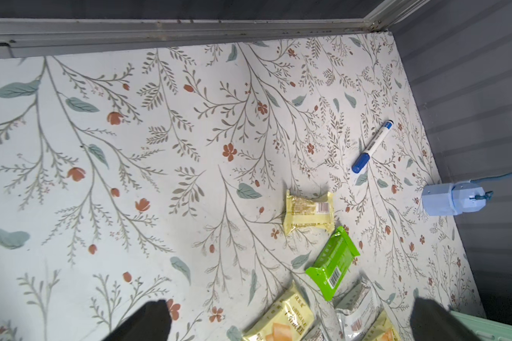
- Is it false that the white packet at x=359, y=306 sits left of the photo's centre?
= yes
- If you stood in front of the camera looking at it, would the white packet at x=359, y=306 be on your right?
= no
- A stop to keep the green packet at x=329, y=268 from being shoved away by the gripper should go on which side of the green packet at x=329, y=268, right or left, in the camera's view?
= right
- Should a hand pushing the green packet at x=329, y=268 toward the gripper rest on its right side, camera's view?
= yes
